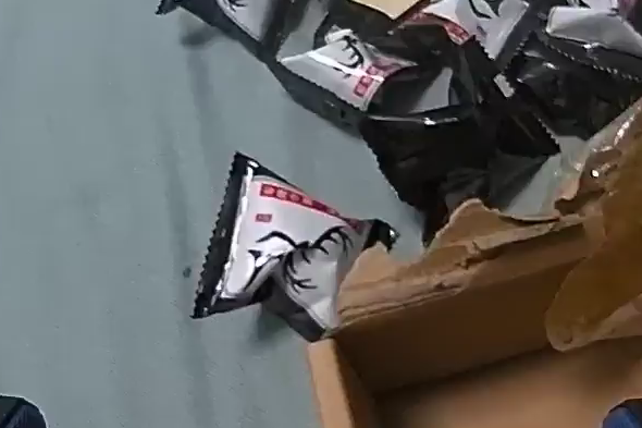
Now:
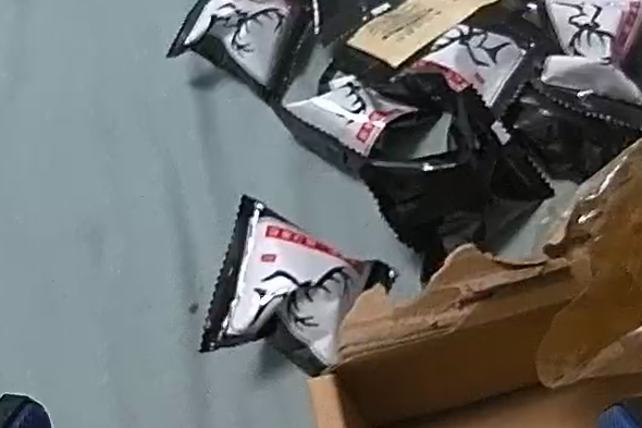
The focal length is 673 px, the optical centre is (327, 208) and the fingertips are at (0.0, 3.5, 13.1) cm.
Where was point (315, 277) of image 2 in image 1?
[312, 237]
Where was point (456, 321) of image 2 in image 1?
[462, 282]
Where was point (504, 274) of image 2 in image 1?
[513, 232]
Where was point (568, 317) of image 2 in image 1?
[579, 277]
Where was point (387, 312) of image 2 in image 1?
[389, 272]
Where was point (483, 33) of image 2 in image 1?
out of view
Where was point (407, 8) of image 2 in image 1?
out of view
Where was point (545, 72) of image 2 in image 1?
[550, 23]
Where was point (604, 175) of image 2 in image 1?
[616, 128]
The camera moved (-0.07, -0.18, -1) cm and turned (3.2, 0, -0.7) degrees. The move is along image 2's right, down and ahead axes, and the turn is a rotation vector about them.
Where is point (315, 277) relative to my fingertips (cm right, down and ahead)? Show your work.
Same point in image 1: (312, 237)
Lens distortion: small
Without the rotation = (312, 237) rotated by (-3.2, 0, 0.7) degrees = (311, 275)
Shift in x = 311 - 315 = -4 px, too small to triangulate
Depth ≈ 23.1 cm
Right of the camera = (x - centre x) * depth / focal length = (315 - 327) * 23.1 / 673 = -0.4 cm
Down from the camera = (y - centre y) * depth / focal length = (277 - 208) * 23.1 / 673 = 2.4 cm
From the fingertips = (right, down, depth) - fingertips = (-0.4, 2.4, 23.1) - (0.0, 3.5, 13.1) = (-0.4, -1.1, 10.0) cm
Is that point where the fingertips would close? no
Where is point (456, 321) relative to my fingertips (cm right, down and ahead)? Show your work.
Same point in image 1: (462, 282)
Lens distortion: small
Without the rotation = (462, 282) rotated by (-3.2, 0, 0.7) degrees = (462, 322)
Shift in x = 462 - 456 = 6 px, too small to triangulate
Depth ≈ 16.6 cm
Right of the camera ≈ 3.3 cm
Down from the camera ≈ 2.9 cm
From the fingertips = (right, down, depth) - fingertips = (3.3, 2.9, 16.6) - (0.0, 3.5, 13.1) = (3.3, -0.6, 3.5) cm
Is that point where the fingertips would close? no
